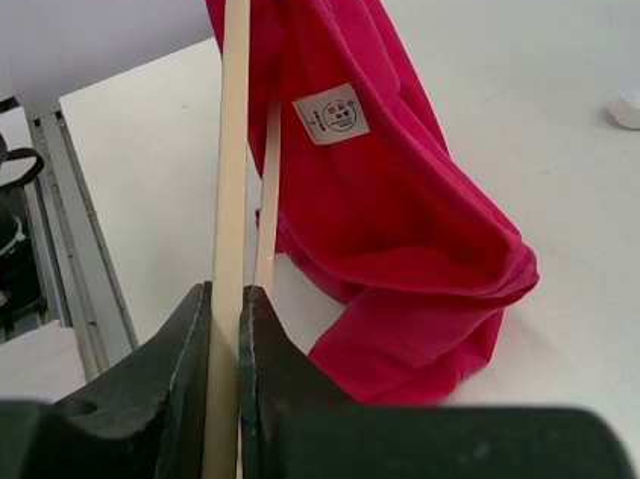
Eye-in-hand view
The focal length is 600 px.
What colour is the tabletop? Off-white
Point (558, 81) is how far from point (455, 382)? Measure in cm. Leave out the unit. 36.4
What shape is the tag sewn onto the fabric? Roughly rectangular
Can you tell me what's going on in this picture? A dark gripper with long, pale, thin strips in front of it is at a piece of red fabric that hangs down and bunches up on a white surface.
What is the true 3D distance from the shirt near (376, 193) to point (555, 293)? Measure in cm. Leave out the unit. 21.1
